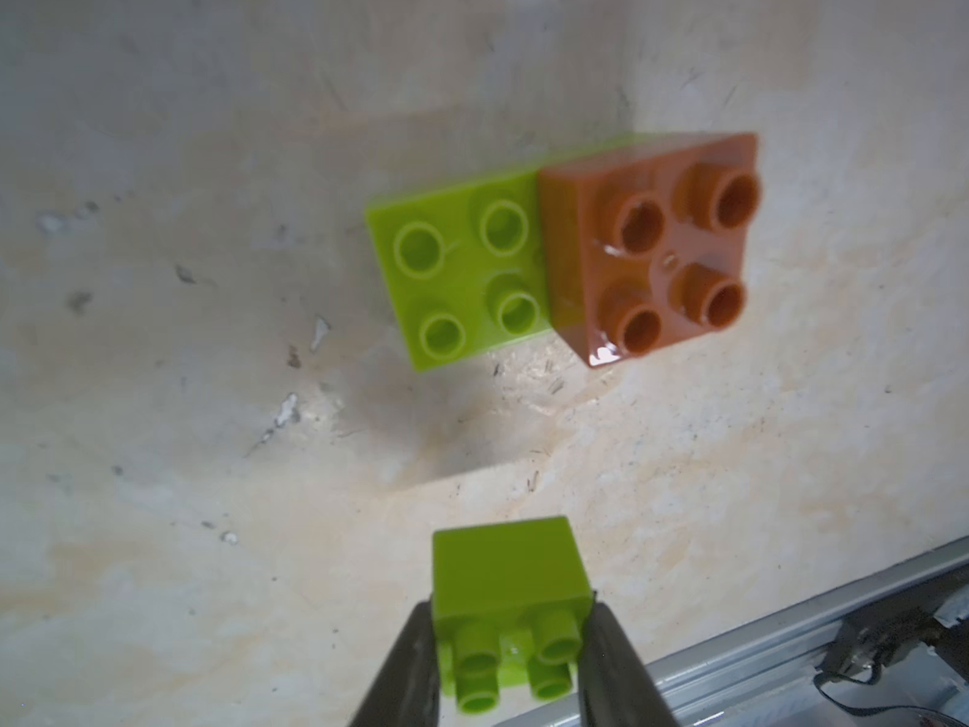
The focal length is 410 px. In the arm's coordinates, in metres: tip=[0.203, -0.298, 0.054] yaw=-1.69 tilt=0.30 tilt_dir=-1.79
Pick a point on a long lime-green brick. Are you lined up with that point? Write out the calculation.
Long lime-green brick: at (456, 279)
Going straight down, the gripper lands at: (498, 611)
Error right in the picture ~ -0.002 m
Error up in the picture ~ 0.068 m
Picture right, in the arm's axes = (cos(yaw), sin(yaw)) = (cos(-1.69), sin(-1.69)) = (-0.119, -0.993)
Picture up, in the arm's axes = (-sin(yaw), cos(yaw)) = (0.993, -0.119)
Move = error right * picture right + error up * picture up = -0.002 * (-0.119, -0.993) + 0.068 * (0.993, -0.119) = (0.068, -0.006) m
Target = tip + move = (0.203, -0.298) + (0.068, -0.006) = (0.271, -0.304) m
Length of the move = sqrt(0.068**2 + (-0.006)**2) = 0.068 m
Lined up (within 0.02 m)? 0.068 >= 0.02, so no
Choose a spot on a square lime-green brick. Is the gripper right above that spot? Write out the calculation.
Square lime-green brick: at (508, 578)
Going straight down, the gripper lands at: (498, 611)
Error right in the picture ~ 0.001 m
Error up in the picture ~ 0.016 m
Picture right, in the arm's axes = (cos(yaw), sin(yaw)) = (cos(-1.69), sin(-1.69)) = (-0.119, -0.993)
Picture up, in the arm's axes = (-sin(yaw), cos(yaw)) = (0.993, -0.119)
Move = error right * picture right + error up * picture up = 0.001 * (-0.119, -0.993) + 0.016 * (0.993, -0.119) = (0.016, -0.003) m
Target = tip + move = (0.203, -0.298) + (0.016, -0.003) = (0.219, -0.301) m
Length of the move = sqrt(0.016**2 + (-0.003)**2) = 0.016 m
Lined up (within 0.02 m)? 0.016 < 0.02, so yes
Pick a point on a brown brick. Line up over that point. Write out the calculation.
Brown brick: at (654, 241)
Going straight down, the gripper lands at: (498, 611)
Error right in the picture ~ 0.026 m
Error up in the picture ~ 0.077 m
Picture right, in the arm's axes = (cos(yaw), sin(yaw)) = (cos(-1.69), sin(-1.69)) = (-0.119, -0.993)
Picture up, in the arm's axes = (-sin(yaw), cos(yaw)) = (0.993, -0.119)
Move = error right * picture right + error up * picture up = 0.026 * (-0.119, -0.993) + 0.077 * (0.993, -0.119) = (0.073, -0.035) m
Target = tip + move = (0.203, -0.298) + (0.073, -0.035) = (0.276, -0.333) m
Length of the move = sqrt(0.073**2 + (-0.035)**2) = 0.081 m
Lined up to begin with (within 0.02 m)? 0.081 >= 0.02, so no
